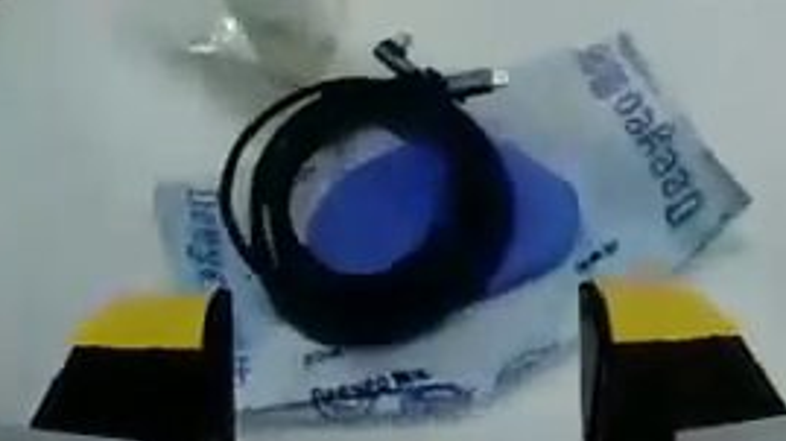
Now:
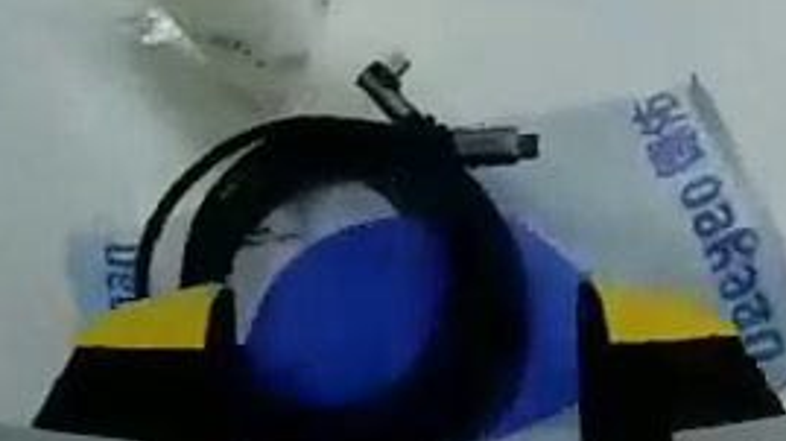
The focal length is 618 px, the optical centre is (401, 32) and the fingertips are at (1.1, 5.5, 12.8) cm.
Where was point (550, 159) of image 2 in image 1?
[515, 90]
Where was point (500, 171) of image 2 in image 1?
[480, 100]
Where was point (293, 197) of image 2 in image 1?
[329, 142]
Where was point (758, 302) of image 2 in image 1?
[681, 175]
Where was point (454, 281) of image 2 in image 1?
[454, 182]
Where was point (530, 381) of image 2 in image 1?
[518, 250]
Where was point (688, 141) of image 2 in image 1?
[617, 72]
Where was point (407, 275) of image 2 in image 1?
[418, 186]
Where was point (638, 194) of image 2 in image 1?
[583, 110]
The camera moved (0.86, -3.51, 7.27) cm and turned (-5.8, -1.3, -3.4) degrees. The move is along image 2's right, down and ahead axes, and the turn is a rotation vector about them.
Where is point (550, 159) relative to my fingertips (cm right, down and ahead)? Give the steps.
In image 1: (515, 90)
Lens distortion: small
Without the rotation = (515, 90) rotated by (5.8, 1.3, 3.4) degrees = (527, 34)
Shift in y = 34 - 159 = -125 px
Pixels from centre = 34 - 32 = 2 px
Depth = (focal length * move down - pixels from centre * move ahead) / shift = (618 * (-3.51) - 2 * 7.27) / (-125) = (-2169.18 - 14.54) / (-125) = -2183.72 / (-125) = 17.5 cm
Right of the camera ~ 4.4 cm
Down from the camera ~ 3.7 cm
From the fingertips = (right, down, depth) - fingertips = (4.4, 3.7, 17.5) - (1.1, 5.5, 12.8) = (3.3, -1.8, 4.7) cm
Is that point where the fingertips would close? no
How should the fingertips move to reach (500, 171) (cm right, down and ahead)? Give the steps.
In image 1: (480, 100)
Lens distortion: small
Without the rotation = (480, 100) rotated by (5.8, 1.3, 3.4) degrees = (491, 42)
Shift in y = 42 - 171 = -129 px
Pixels from centre = 42 - 32 = 10 px
Depth = (focal length * move down - pixels from centre * move ahead) / shift = (618 * (-3.51) - 10 * 7.27) / (-129) = (-2169.18 - 72.7) / (-129) = -2241.88 / (-129) = 17.4 cm
Right of the camera = (x - centre x) * depth / focal length = (500 - 401) * 17.4 / 618 = 2.8 cm
Down from the camera = (y - centre y) * depth / focal length = (171 - 32) * 17.4 / 618 = 3.9 cm
From the fingertips = (right, down, depth) - fingertips = (2.8, 3.9, 17.4) - (1.1, 5.5, 12.8) = (1.7, -1.6, 4.6) cm
Is that point where the fingertips would close? no
